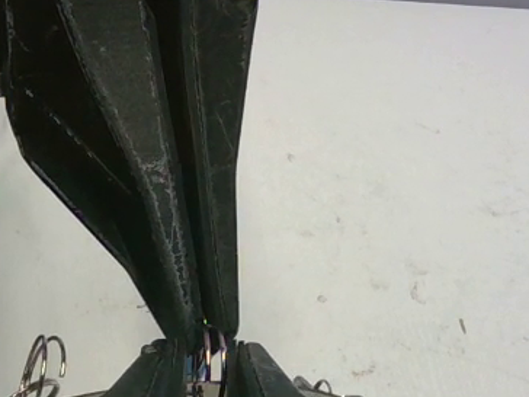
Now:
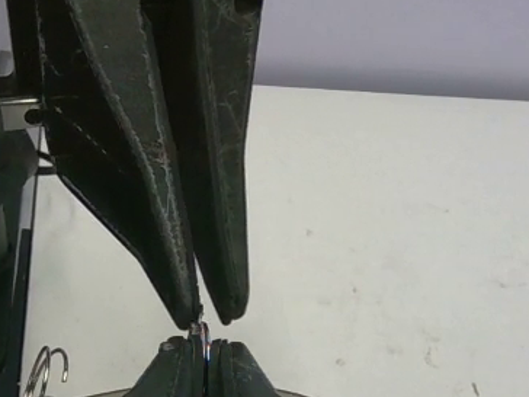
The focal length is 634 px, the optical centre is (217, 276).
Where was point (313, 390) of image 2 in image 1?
[292, 328]
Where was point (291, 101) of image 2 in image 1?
[275, 8]
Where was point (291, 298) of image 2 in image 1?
[270, 229]
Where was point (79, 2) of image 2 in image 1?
moved
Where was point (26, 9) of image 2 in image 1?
moved
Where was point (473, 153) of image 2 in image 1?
[467, 67]
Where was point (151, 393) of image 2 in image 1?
on the gripper
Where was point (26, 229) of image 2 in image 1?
out of view
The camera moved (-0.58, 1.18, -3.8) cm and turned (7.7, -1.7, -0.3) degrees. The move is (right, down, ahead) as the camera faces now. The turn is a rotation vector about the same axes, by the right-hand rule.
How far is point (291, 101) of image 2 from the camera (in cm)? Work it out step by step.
In image 1: (275, 8)
Lens distortion: small
Without the rotation = (275, 8) rotated by (-7.7, 1.7, 0.3) degrees = (292, 103)
Disparity in y = 103 − 101 = 2 px, too small to triangulate
Estimated depth ≈ 70.5 cm
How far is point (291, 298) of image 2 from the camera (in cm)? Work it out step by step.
In image 1: (270, 229)
Lens distortion: small
Without the rotation = (270, 229) rotated by (-7.7, 1.7, 0.3) degrees = (289, 315)
Disparity in y = 315 − 298 = 17 px
Pixels from centre = 315 − 276 = 39 px
Depth = (focal length × move down − pixels from centre × move ahead) / disparity = (634 × 1.18 − 39 × (-3.8)) / 17 = (748.12 − (-148.2)) / 17 = 896.32 / 17 = 52.7 cm
